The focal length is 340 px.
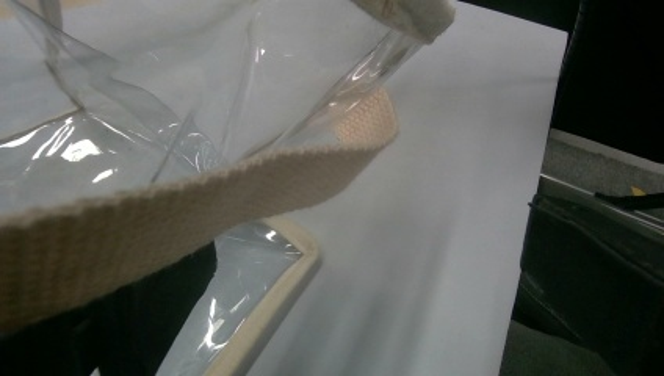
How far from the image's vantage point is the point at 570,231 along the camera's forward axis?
6.9 cm

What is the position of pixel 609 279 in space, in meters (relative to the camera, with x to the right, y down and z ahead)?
(0.049, 0.016, 0.060)

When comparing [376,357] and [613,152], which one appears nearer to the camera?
[376,357]

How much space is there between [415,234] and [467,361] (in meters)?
0.076

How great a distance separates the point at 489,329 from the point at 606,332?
13.2 centimetres

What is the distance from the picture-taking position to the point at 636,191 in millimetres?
1289

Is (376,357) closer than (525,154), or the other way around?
(376,357)

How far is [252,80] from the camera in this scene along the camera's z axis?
0.321m

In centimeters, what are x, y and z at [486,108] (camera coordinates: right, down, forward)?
(15.0, -7.8, 33.1)

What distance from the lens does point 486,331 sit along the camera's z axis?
0.178 metres

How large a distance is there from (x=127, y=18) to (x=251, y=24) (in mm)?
139

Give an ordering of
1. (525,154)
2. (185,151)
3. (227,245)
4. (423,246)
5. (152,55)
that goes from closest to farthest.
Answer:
(227,245) < (423,246) < (185,151) < (525,154) < (152,55)

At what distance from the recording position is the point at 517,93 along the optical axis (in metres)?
0.359

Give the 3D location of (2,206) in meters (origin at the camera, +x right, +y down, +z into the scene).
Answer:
(-0.192, 0.010, 0.197)

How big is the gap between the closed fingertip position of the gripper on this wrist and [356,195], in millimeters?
120

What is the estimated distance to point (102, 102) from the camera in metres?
0.271

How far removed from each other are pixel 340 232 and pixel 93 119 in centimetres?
21.0

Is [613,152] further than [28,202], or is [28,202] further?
[613,152]

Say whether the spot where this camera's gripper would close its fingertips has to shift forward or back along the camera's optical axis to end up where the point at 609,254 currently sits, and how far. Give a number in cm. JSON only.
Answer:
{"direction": "back", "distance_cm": 5.3}

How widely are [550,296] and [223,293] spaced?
0.144 m

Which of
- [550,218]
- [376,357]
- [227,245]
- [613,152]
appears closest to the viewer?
[550,218]

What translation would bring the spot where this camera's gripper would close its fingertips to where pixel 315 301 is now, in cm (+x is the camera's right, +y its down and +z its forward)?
(-1.9, 5.2, 6.5)

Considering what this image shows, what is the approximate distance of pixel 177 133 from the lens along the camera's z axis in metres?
0.259

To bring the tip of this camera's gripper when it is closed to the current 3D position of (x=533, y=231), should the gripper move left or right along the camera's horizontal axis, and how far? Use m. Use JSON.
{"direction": "right", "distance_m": 0.037}

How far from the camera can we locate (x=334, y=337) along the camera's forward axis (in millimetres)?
167

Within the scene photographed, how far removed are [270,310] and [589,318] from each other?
0.130 metres

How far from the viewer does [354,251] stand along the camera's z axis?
20.2cm
